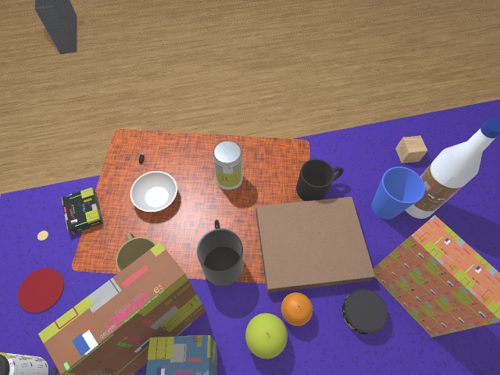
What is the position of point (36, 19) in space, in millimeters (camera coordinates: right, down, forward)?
(-1322, -1037, 2132)

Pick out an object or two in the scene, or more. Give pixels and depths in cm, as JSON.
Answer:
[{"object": "coaster", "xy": [41, 290], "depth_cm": 72.8}]

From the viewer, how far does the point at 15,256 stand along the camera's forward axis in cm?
76.6

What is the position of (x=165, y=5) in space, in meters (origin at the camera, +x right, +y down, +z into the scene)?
(-0.546, -1.176, 2.221)

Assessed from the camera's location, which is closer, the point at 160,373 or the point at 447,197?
the point at 160,373

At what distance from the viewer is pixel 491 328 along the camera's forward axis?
2.318 ft

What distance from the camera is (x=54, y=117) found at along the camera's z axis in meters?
1.758

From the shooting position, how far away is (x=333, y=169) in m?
0.806

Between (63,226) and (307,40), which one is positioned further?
(307,40)

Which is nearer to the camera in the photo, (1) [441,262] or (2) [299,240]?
(1) [441,262]

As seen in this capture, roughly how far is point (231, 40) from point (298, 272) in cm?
172.3

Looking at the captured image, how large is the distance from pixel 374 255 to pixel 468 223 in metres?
0.251

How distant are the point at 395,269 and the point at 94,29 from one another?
86.26 inches

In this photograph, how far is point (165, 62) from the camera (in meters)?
1.965

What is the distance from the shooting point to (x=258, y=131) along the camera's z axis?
1.731 metres

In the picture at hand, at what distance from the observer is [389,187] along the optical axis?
817mm

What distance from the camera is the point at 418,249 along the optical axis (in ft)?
1.886

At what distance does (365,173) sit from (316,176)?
0.424 ft
